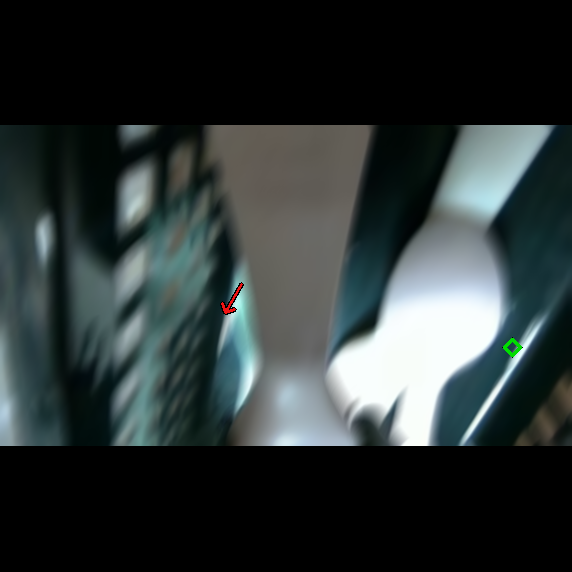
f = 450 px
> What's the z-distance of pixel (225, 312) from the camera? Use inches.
The depth is 5.5 inches.
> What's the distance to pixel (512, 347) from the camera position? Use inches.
Close to 5.4 inches.
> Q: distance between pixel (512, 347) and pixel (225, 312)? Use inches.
Estimated: 3.5 inches.
